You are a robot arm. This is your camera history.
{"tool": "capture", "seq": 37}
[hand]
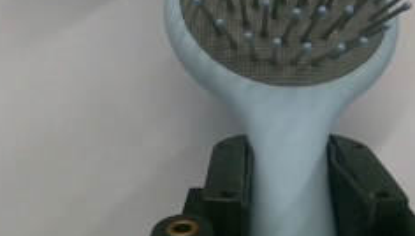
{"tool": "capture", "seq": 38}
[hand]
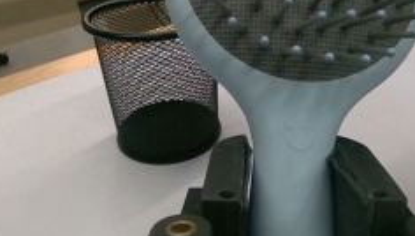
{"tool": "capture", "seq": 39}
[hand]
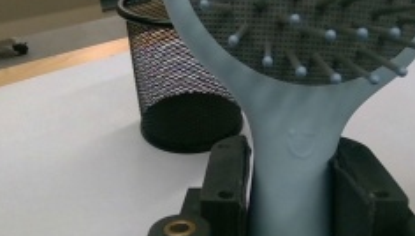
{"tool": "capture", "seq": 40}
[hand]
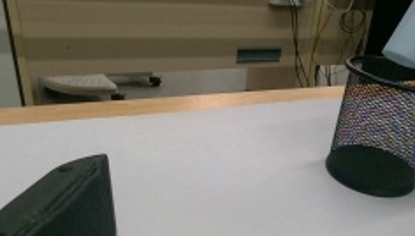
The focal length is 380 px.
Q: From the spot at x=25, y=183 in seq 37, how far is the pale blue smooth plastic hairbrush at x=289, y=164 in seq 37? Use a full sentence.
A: Taking depth into account, the spot at x=25, y=183 in seq 37 and the pale blue smooth plastic hairbrush at x=289, y=164 in seq 37 are 10.4 cm apart.
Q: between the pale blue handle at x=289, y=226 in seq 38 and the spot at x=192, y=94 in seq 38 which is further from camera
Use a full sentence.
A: Of the pale blue handle at x=289, y=226 in seq 38 and the spot at x=192, y=94 in seq 38, the one with the larger depth is the spot at x=192, y=94 in seq 38.
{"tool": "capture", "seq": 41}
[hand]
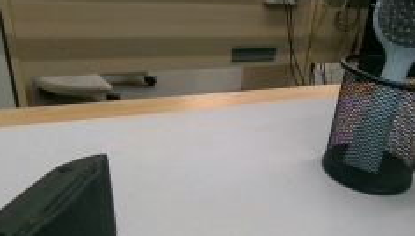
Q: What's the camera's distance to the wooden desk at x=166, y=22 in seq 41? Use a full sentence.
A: The distance from the camera to the wooden desk at x=166, y=22 in seq 41 is 144.7 cm.
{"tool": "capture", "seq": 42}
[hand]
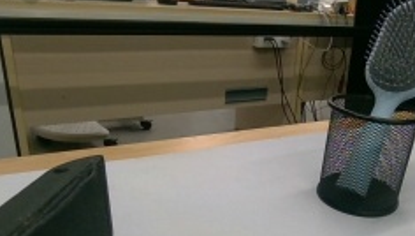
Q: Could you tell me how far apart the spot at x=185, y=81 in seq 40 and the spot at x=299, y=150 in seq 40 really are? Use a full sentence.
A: In the real scene, the spot at x=185, y=81 in seq 40 and the spot at x=299, y=150 in seq 40 are separated by 199.3 cm, point to point.
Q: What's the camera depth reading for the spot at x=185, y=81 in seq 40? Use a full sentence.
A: The spot at x=185, y=81 in seq 40 has a depth from the camera of 233.8 cm.
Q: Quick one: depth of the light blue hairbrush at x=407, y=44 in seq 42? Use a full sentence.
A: Judging by eye, the light blue hairbrush at x=407, y=44 in seq 42 is 36.3 cm from the camera.
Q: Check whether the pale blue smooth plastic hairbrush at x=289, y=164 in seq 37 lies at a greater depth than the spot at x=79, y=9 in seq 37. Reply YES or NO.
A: NO
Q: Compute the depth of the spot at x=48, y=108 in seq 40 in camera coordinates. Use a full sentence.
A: The distance between the camera and the spot at x=48, y=108 in seq 40 comes out to 47.6 cm.
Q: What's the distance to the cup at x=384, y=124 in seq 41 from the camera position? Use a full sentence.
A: In camera coordinates, the cup at x=384, y=124 in seq 41 has a depth of 28.4 cm.
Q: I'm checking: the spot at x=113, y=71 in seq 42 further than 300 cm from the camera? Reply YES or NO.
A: NO
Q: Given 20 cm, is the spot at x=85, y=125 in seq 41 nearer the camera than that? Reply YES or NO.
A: NO
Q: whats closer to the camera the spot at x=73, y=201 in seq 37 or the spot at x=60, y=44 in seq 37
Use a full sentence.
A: Between the spot at x=60, y=44 in seq 37 and the spot at x=73, y=201 in seq 37, the nearer to the camera turns out to be the spot at x=73, y=201 in seq 37.
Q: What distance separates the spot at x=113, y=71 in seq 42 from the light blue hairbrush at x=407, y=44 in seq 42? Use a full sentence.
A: The 3D distance between the spot at x=113, y=71 in seq 42 and the light blue hairbrush at x=407, y=44 in seq 42 comes to 121.3 cm.
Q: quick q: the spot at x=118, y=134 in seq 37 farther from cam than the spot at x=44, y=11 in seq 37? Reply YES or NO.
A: NO
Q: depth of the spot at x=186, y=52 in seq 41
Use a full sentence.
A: Along the camera's viewing axis, the spot at x=186, y=52 in seq 41 is 153.4 cm out.
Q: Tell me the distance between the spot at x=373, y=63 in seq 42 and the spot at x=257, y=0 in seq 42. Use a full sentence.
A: Measured point to point, the spot at x=373, y=63 in seq 42 and the spot at x=257, y=0 in seq 42 are 160.3 cm apart.
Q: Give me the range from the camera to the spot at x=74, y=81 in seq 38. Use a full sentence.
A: The z-distance from the camera to the spot at x=74, y=81 in seq 38 is 41.3 cm.
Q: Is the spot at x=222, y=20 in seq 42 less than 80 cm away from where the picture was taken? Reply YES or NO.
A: NO
